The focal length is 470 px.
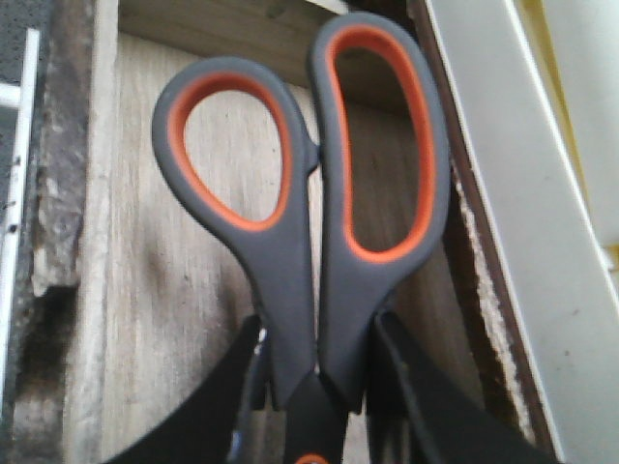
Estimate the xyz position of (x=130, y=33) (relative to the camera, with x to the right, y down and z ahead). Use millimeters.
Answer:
(-79, -81, 206)

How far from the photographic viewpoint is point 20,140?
0.401 feet

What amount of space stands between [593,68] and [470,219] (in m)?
0.054

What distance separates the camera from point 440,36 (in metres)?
0.178

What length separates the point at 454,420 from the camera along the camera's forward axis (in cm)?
7.2

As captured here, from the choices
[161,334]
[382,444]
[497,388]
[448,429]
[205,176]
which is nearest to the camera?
[448,429]

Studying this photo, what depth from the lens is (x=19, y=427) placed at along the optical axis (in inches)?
3.83

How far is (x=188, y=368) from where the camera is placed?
171 millimetres

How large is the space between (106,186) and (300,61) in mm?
148

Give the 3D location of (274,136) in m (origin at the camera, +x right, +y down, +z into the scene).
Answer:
(-0.019, -0.042, 0.234)

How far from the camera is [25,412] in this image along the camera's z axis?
98 millimetres

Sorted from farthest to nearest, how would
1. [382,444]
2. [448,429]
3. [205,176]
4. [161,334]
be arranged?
[205,176]
[161,334]
[382,444]
[448,429]

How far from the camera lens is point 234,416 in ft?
0.236

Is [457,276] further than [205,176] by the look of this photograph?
No

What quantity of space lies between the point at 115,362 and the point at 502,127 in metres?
0.149

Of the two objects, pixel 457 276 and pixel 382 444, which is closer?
pixel 382 444

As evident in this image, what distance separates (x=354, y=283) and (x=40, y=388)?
72mm

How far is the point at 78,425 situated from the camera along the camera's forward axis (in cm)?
10.0

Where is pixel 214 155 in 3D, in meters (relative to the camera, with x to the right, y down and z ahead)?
(-0.044, -0.030, 0.212)

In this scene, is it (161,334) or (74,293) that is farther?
(161,334)

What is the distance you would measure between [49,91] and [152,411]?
0.347 feet

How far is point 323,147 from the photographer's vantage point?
0.408 ft

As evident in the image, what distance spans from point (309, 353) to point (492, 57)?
0.114m
